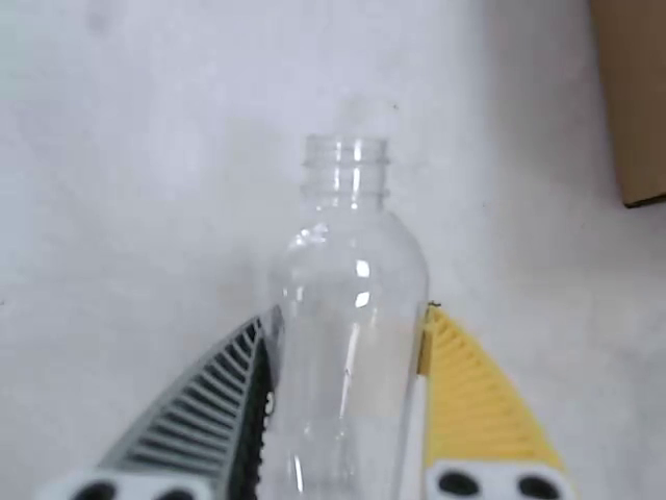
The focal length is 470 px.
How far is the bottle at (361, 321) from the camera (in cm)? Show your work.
Physical size ~ 4.0 cm
Endpoints: (283, 316), (420, 325)
Size in pixels = sqrt((420 - 283)**2 + (325 - 316)**2) = 137 px
Distance = focal length * physical size / size in pixels = 470 * 4.0 / 137 = 13.7 cm
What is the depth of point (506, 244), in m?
0.147
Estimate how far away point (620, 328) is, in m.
0.142
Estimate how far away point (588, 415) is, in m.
0.141
